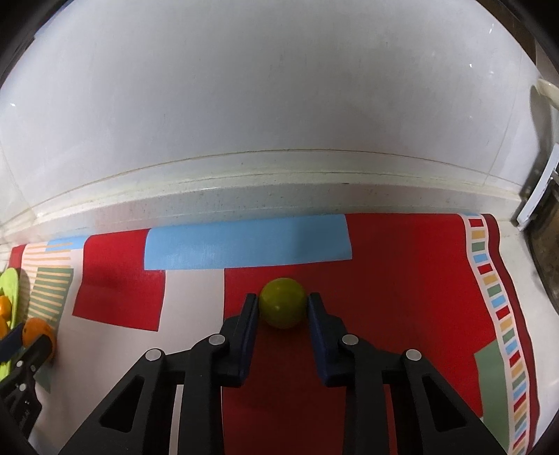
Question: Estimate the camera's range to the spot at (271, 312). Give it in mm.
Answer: 111 millimeters

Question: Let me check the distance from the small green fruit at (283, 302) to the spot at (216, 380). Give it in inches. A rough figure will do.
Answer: 2 inches

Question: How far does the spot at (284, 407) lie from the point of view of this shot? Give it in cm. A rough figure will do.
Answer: 9 centimeters

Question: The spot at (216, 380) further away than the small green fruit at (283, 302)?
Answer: No

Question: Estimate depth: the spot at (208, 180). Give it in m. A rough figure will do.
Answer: 0.15 meters

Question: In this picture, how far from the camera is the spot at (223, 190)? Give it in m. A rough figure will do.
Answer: 0.15 meters

